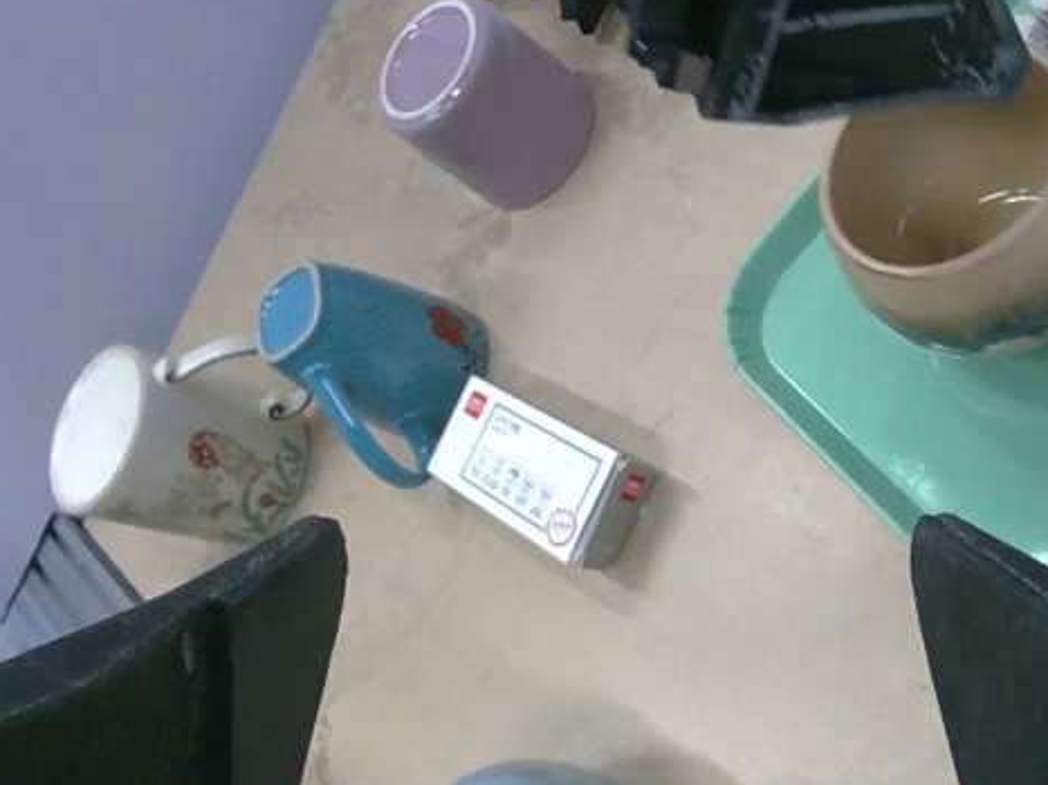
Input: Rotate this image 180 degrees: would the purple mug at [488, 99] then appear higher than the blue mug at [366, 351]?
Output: no
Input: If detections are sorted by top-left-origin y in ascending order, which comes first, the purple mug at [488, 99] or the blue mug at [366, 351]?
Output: the purple mug
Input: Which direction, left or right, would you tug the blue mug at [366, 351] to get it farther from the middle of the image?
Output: left
